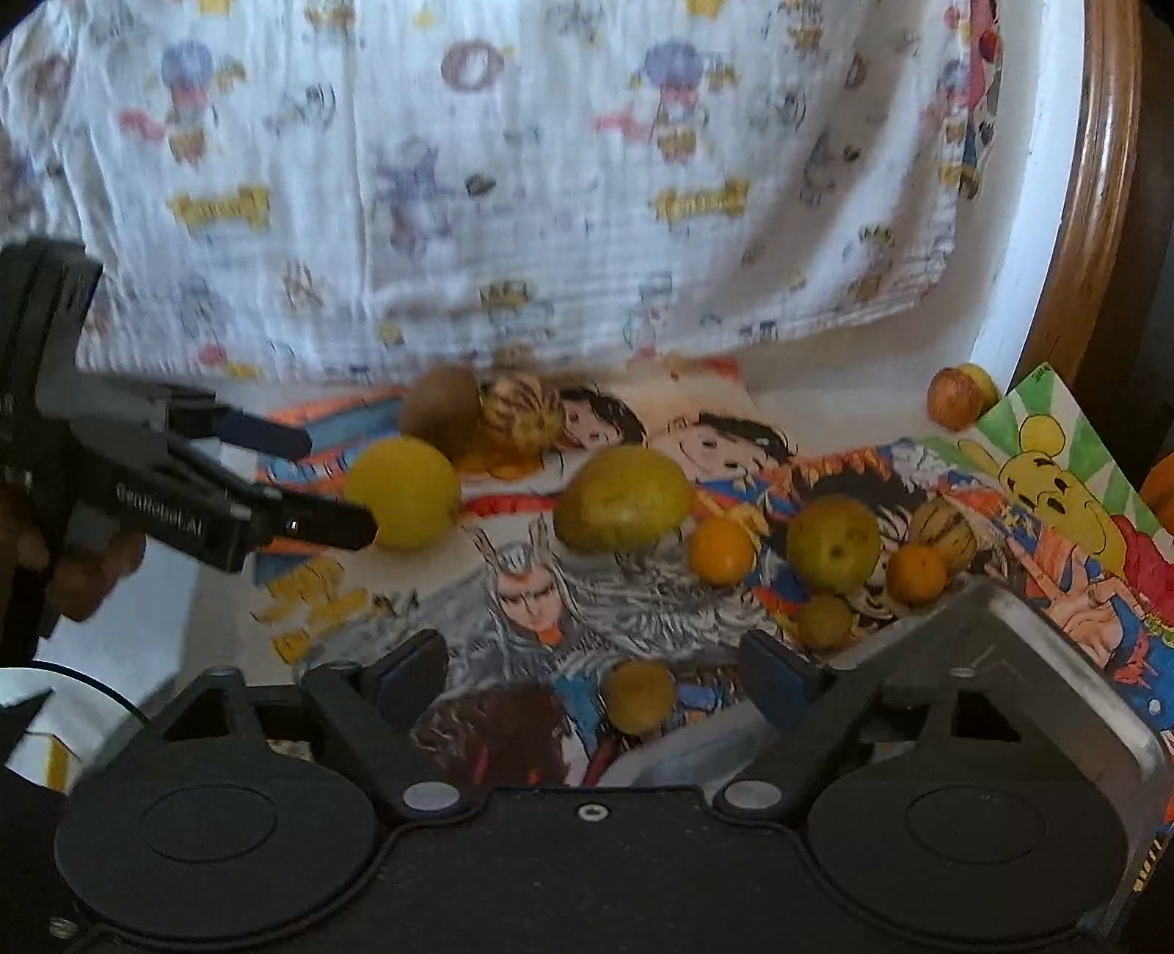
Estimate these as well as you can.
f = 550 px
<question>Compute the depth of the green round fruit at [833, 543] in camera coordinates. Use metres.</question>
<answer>I'd say 0.248 metres.</answer>
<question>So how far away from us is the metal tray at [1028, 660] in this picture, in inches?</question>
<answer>9.5 inches or so.</answer>
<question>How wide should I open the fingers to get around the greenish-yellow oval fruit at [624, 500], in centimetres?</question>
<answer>6.6 centimetres, roughly.</answer>
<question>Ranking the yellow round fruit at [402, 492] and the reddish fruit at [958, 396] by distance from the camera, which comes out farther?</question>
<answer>The reddish fruit.</answer>
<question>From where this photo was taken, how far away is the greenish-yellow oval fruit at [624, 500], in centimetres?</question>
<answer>The greenish-yellow oval fruit at [624, 500] sits about 26.0 centimetres away.</answer>
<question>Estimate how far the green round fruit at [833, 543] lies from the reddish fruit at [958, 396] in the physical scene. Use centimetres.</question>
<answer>Roughly 35.0 centimetres.</answer>
